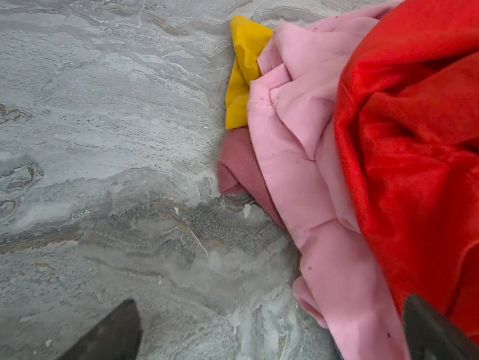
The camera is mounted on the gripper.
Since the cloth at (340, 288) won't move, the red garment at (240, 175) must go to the right in the image to meet it.
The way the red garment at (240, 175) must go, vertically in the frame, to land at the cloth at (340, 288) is down.
